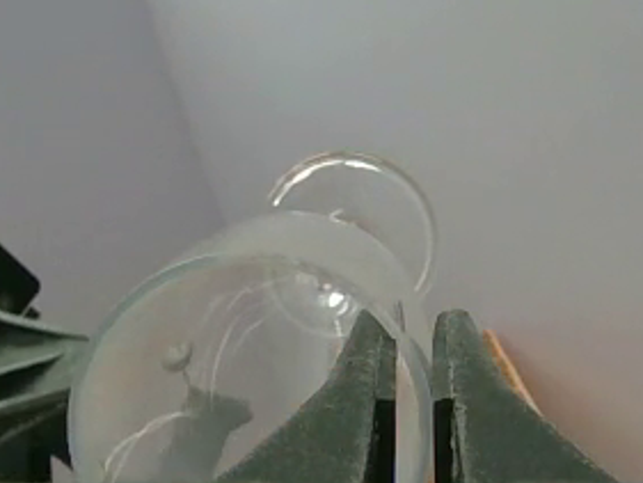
Q: I'd like the distance from the camera to the spot at pixel (168, 188). Use centimeters.
A: 104.1 cm
Q: how far away is the spot at pixel (616, 179) from the camera in this shot
Use centimeters.
A: 70.1 cm
Q: delta depth the spot at pixel (225, 165) vs the spot at pixel (268, 305) (centimeters)?
A: 86.3 cm
Q: How far is the spot at pixel (458, 143) from where the picture was taken (centimeters)?
A: 80.1 cm
Q: please estimate depth for the spot at pixel (248, 53)
Use centimeters.
A: 95.3 cm
Q: distance from camera to the spot at pixel (149, 147) (centimeters)?
A: 103.1 cm
Q: Q: distance between the spot at pixel (225, 165) and the spot at pixel (248, 53) (centimeters)?
A: 14.7 cm
